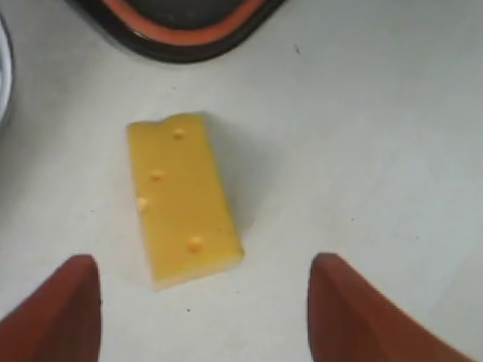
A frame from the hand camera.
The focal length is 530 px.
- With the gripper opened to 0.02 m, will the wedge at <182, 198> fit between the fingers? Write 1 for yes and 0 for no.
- 0
